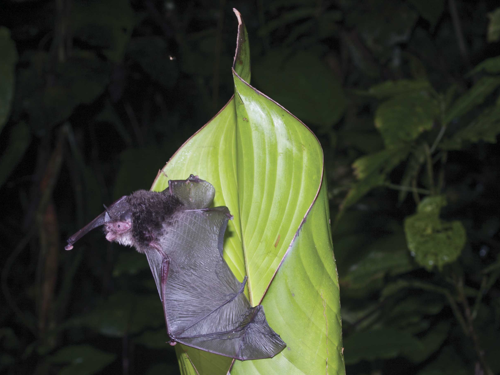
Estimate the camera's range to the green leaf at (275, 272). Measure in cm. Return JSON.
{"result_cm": 20.9}
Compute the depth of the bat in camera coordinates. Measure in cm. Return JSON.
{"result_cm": 23.6}
